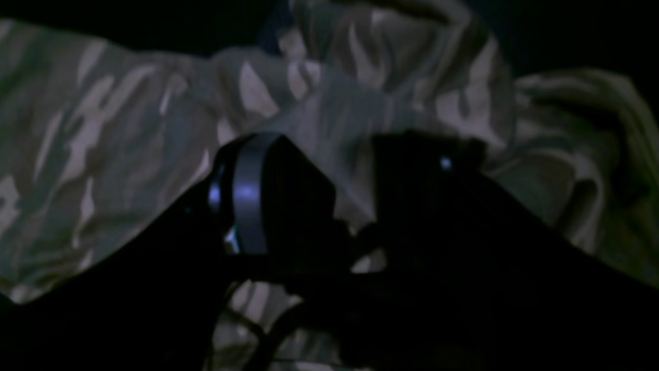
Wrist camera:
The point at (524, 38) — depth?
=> The range from the camera to the point at (524, 38) is 22cm.
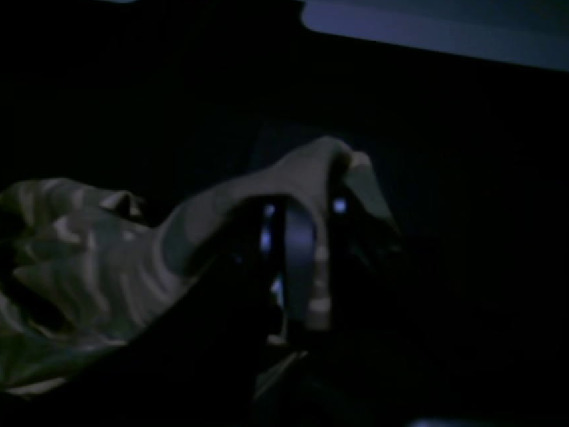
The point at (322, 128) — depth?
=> The range from the camera to the point at (322, 128) is 37cm.
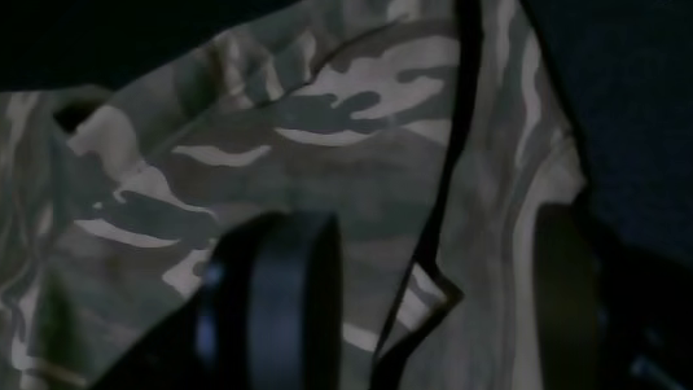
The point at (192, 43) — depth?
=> The range from the camera to the point at (192, 43) is 35cm.
